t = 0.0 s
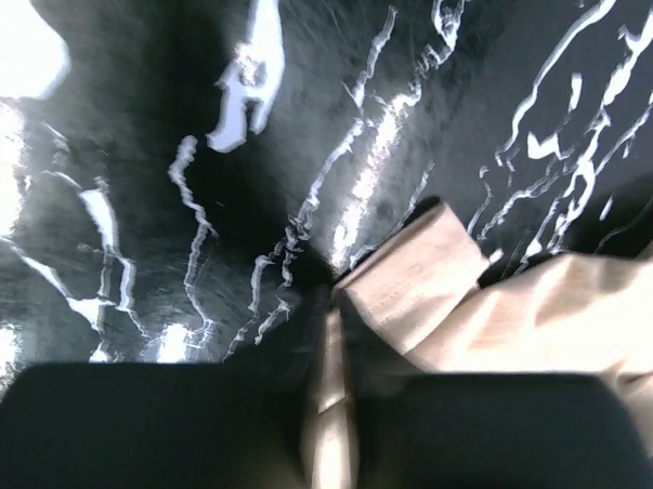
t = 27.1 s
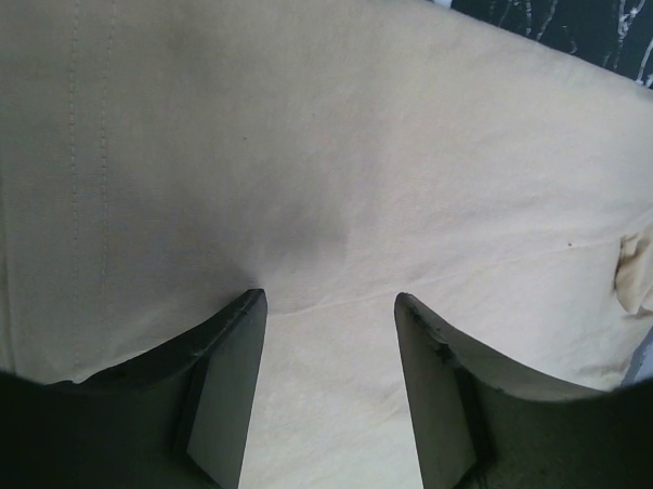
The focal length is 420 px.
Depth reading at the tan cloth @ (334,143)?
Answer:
The estimated depth of the tan cloth @ (334,143) from the camera is 14.9 cm.
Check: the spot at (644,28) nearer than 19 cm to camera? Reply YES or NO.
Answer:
NO
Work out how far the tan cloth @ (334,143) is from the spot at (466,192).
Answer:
Straight-line distance, the tan cloth @ (334,143) to the spot at (466,192): 8.5 cm.
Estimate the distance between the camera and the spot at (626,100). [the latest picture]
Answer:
From where the picture was taken, the spot at (626,100) is about 25.7 cm away.
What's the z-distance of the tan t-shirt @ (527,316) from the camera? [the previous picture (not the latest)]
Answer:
The camera depth at the tan t-shirt @ (527,316) is 18.5 cm.
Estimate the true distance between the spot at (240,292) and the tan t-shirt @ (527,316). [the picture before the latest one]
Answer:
Between the spot at (240,292) and the tan t-shirt @ (527,316), the distance is 12.7 cm.
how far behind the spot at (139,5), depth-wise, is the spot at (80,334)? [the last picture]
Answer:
The depth of the spot at (80,334) minus the depth of the spot at (139,5) comes out to 2.5 cm.
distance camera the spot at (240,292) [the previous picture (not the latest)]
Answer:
Seen from the camera, the spot at (240,292) lies at a depth of 13.9 cm.
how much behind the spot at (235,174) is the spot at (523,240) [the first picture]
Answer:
The front-to-back separation from the spot at (235,174) back to the spot at (523,240) is 6.1 cm.
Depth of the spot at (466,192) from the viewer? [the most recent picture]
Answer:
The camera sees the spot at (466,192) at a depth of 20.3 cm.
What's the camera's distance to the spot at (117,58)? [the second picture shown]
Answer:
The spot at (117,58) appears at a camera distance of 10.3 cm.
